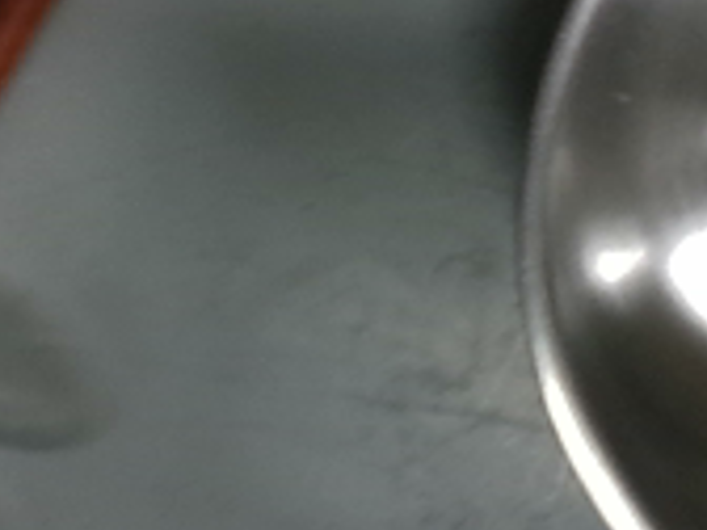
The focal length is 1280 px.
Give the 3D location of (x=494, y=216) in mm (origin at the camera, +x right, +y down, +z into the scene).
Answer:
(21, -7, 195)

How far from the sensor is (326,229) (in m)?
0.200

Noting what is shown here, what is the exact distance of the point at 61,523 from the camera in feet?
0.715

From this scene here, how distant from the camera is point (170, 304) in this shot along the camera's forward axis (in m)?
0.206

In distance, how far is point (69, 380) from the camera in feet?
0.694

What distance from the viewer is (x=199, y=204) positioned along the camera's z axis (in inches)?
7.93

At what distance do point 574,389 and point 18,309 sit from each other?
0.101 m

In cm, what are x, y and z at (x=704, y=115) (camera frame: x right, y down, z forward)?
(5.1, -2.2, 18.7)

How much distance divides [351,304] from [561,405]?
0.203ft

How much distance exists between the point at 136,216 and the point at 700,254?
87mm

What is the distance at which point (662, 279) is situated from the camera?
0.194 meters

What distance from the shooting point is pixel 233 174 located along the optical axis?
7.85 inches

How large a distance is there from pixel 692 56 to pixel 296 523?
9.7 cm

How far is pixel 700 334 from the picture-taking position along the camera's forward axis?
7.67 inches

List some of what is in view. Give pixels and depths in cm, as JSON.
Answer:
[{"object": "wooden spoon", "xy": [14, 39], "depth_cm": 19.2}]
